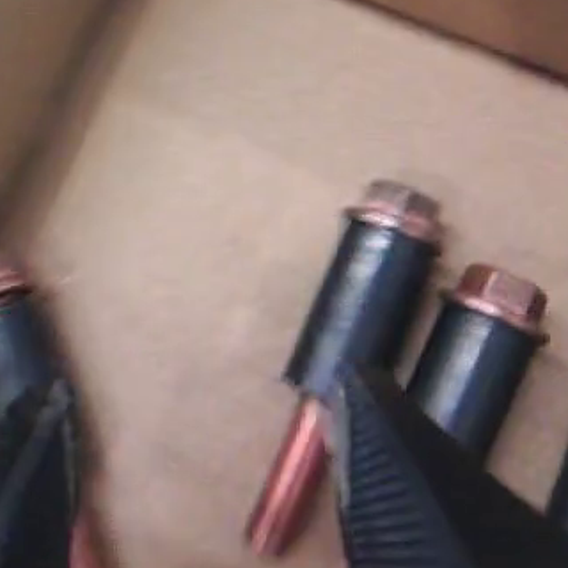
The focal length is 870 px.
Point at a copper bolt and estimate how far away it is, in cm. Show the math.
Location: (291, 485)
Edge pixels: (262, 553), (324, 408)
Size in pixels = sqrt((324 - 262)^2 + (553 - 408)^2) = 158 px
Real size ≈ 3.4 cm
Depth = focal length * real size / size in pixels = 870 * 3.4 / 158 = 18.7 cm
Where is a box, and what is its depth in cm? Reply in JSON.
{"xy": [224, 20], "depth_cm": 23.6}
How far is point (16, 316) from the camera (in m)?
0.204
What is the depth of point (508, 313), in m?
0.192
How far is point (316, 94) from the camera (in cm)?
23.1
